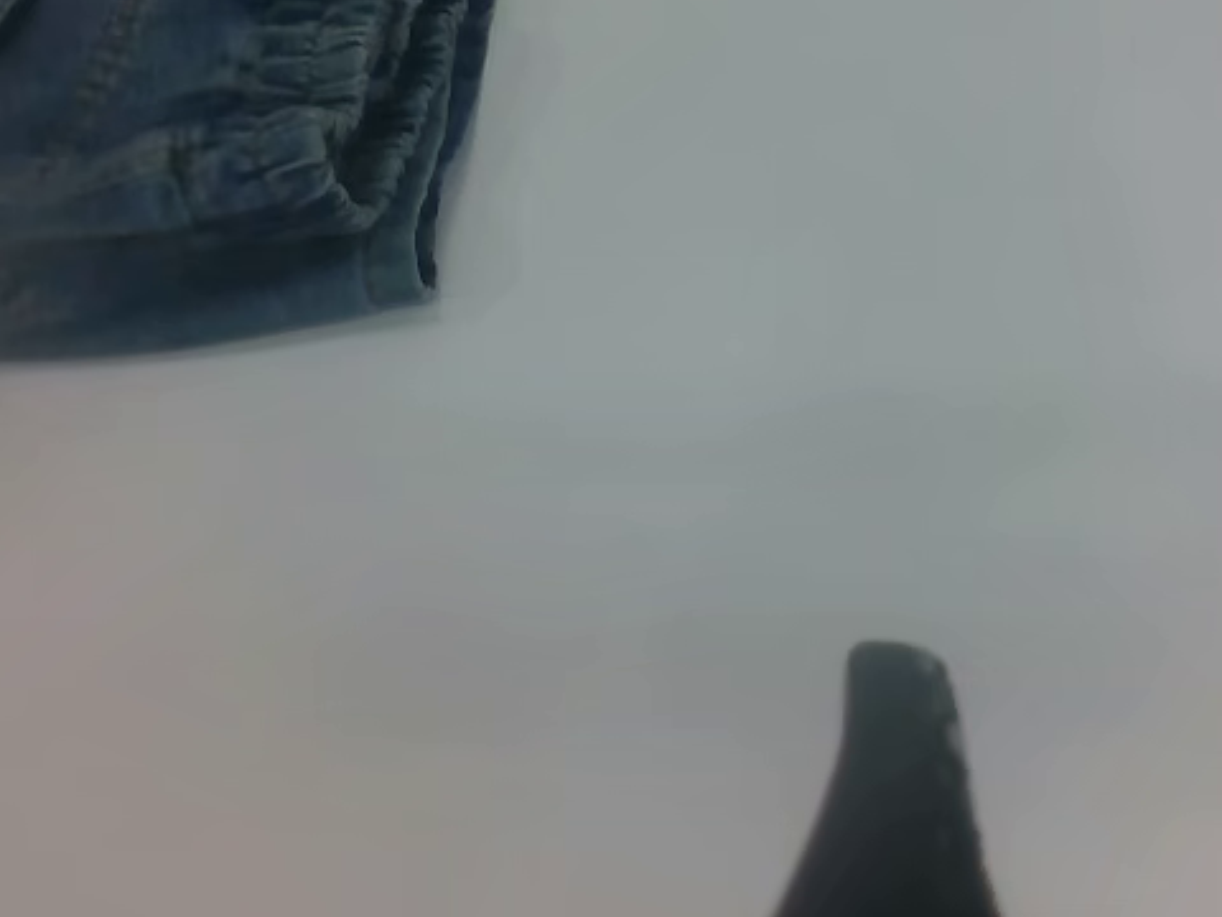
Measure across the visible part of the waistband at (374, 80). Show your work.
Real span ≈ 7.7 cm
Edge pixels: (247, 53), (471, 102)
Span in pixels = √((471 - 247)² + (102 - 53)²) = 229 px
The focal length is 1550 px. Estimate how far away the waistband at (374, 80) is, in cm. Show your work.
Depth = focal length · real span / span in pixels = 1550 · 7.7 / 229 = 52.1 cm
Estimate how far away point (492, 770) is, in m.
0.412
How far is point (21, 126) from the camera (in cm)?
49.8
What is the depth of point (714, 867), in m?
0.395
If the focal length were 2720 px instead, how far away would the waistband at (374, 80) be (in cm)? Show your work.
Depth = focal length · real span / span in pixels = 2720 · 7.7 / 229 = 91.5 cm
